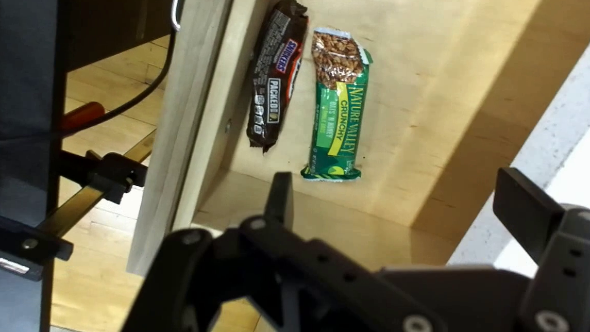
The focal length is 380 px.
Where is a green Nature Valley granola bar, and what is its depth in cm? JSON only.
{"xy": [341, 57], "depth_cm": 30.6}
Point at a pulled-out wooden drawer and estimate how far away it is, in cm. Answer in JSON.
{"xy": [474, 29], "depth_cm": 31.1}
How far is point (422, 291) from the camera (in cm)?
8.6
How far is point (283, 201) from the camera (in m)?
0.13
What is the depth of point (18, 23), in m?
0.23
